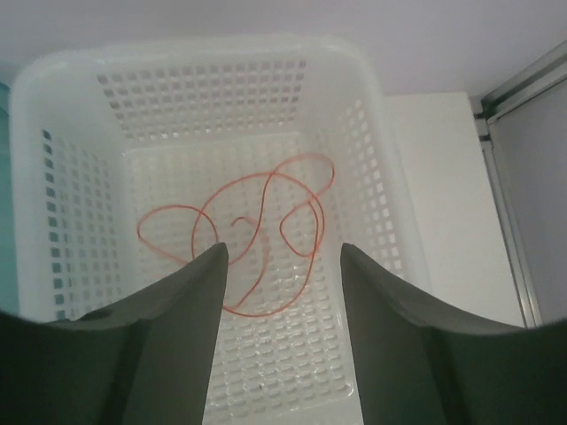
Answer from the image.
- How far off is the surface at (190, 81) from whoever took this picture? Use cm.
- 30.1 cm
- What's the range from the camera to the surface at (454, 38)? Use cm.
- 33.6 cm
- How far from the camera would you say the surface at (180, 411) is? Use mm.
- 89 mm
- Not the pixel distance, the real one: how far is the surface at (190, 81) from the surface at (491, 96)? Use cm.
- 39.3 cm
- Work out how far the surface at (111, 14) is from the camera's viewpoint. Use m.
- 0.235 m
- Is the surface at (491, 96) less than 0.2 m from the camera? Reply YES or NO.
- NO
